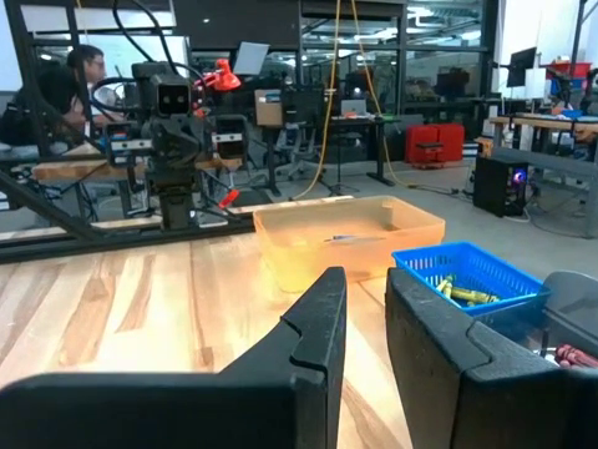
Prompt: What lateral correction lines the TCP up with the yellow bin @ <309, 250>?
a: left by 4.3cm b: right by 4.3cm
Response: a

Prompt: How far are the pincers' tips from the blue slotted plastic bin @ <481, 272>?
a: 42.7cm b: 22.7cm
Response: a

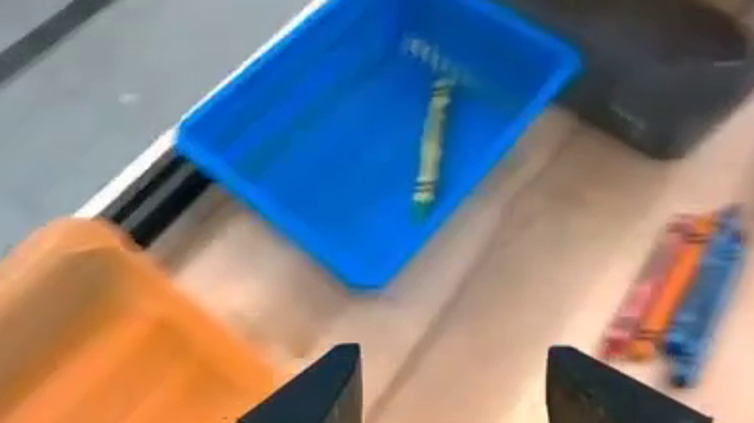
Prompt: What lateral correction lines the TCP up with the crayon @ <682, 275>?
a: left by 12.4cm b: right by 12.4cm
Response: b

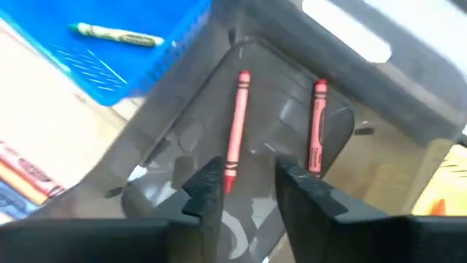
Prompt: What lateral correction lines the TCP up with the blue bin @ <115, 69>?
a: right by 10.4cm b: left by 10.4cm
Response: b

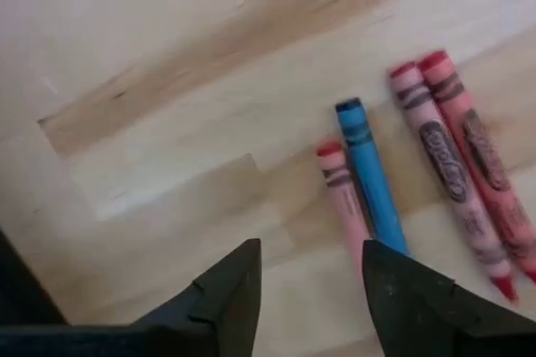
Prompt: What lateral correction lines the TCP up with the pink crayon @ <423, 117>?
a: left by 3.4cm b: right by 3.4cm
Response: b

